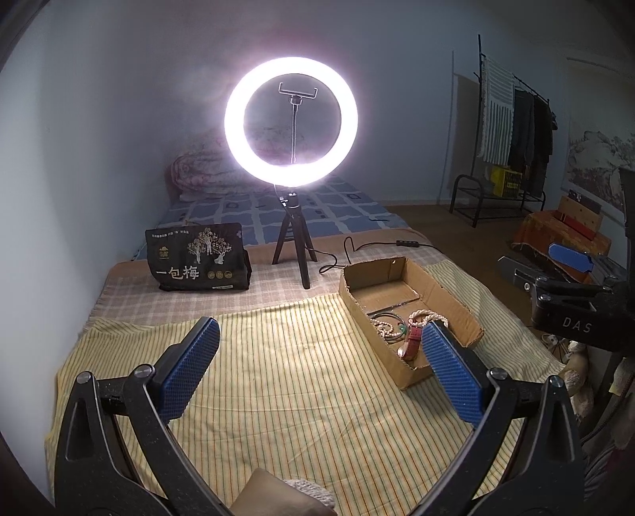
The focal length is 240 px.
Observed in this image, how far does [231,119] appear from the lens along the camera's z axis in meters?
0.358

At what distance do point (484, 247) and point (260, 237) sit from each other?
1.513 meters

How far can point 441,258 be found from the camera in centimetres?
63.5

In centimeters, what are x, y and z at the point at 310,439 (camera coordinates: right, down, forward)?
(-1.0, 24.3, 24.6)

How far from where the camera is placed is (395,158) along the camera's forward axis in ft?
6.190

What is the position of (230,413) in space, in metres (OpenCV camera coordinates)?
(-0.122, 0.226, 0.270)

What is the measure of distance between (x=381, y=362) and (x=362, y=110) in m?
1.804

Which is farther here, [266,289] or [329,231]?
[329,231]

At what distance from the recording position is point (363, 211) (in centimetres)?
101.4

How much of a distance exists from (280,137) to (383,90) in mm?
1091

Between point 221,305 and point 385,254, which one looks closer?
point 221,305

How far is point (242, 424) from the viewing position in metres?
0.258

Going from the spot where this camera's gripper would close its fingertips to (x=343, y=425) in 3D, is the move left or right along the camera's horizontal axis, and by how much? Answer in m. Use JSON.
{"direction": "right", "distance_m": 0.035}

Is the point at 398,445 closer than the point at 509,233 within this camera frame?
Yes

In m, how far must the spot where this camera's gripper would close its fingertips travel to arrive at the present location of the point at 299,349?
0.286

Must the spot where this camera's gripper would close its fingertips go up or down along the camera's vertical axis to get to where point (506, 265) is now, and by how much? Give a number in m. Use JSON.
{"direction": "up", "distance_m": 0.023}

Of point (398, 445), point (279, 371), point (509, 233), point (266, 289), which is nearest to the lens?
point (398, 445)

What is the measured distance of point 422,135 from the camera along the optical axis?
6.001ft

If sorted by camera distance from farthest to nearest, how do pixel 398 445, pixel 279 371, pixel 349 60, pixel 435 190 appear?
pixel 435 190, pixel 349 60, pixel 279 371, pixel 398 445

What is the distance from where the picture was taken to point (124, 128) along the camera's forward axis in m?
0.556

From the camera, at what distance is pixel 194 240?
46.9 cm

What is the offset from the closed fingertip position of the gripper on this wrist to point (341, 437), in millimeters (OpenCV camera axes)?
(30, 208, 118)

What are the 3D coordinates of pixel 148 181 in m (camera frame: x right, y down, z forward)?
(-0.704, -0.287, 0.809)

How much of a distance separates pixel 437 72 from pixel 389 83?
21.34 inches

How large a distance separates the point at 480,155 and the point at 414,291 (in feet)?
5.858

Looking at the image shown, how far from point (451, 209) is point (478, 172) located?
0.562 metres

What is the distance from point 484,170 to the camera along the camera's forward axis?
6.232 ft
